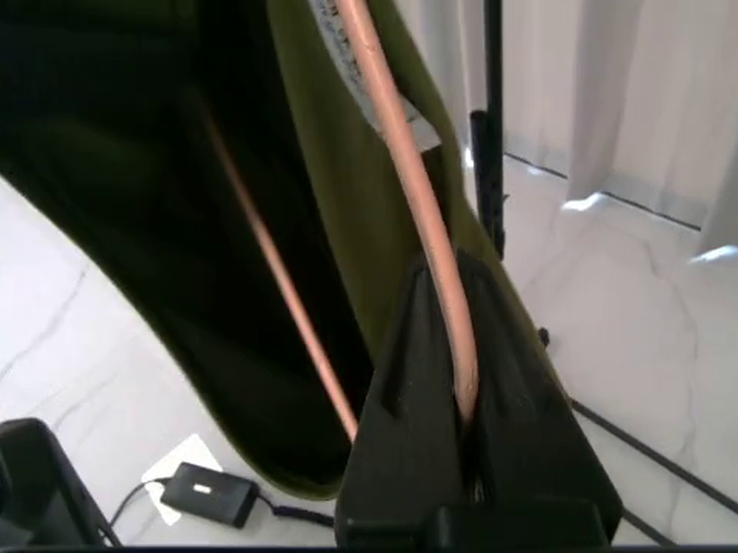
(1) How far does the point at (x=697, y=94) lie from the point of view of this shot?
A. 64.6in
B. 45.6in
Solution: B. 45.6in
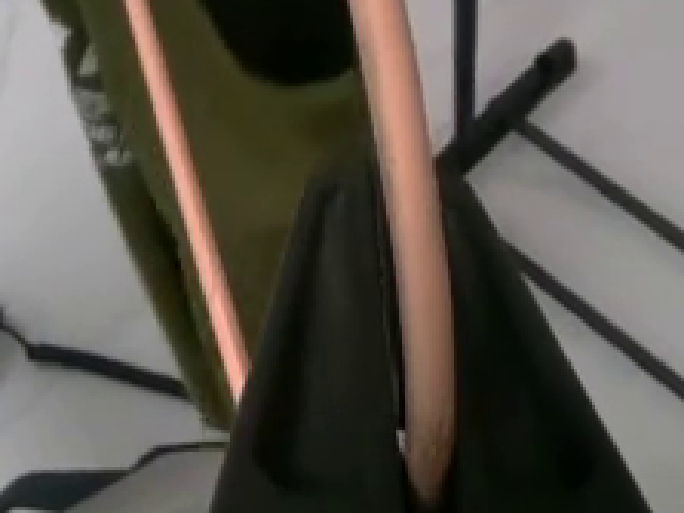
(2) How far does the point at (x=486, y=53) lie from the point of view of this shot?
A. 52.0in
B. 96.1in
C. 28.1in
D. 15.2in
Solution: A. 52.0in
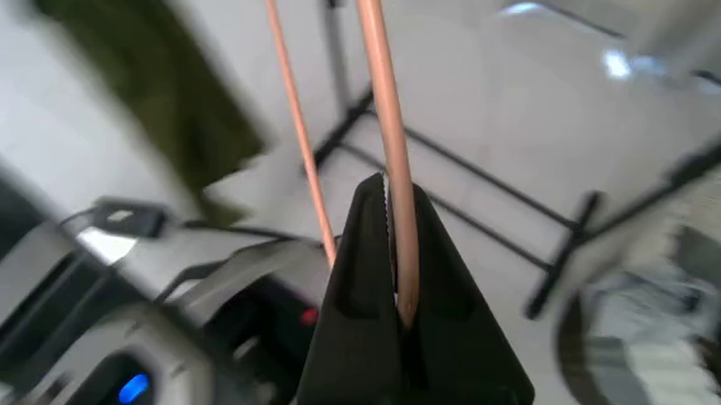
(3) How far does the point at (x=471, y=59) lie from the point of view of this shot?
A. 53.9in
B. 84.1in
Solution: A. 53.9in
